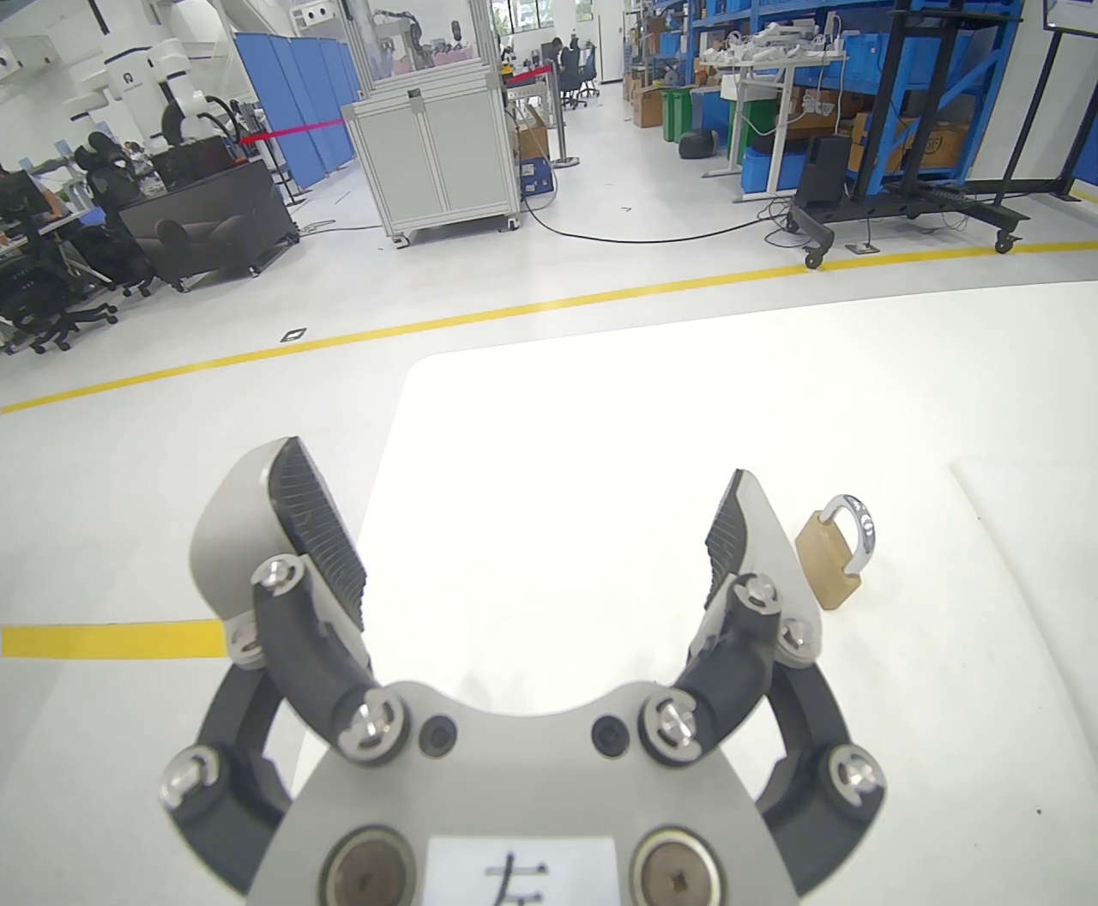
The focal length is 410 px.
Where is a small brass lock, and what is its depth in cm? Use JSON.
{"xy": [833, 570], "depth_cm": 21.1}
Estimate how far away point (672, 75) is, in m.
4.350
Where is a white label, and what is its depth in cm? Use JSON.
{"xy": [467, 869], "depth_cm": 4.6}
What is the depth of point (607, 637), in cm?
23.4
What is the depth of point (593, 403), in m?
0.372
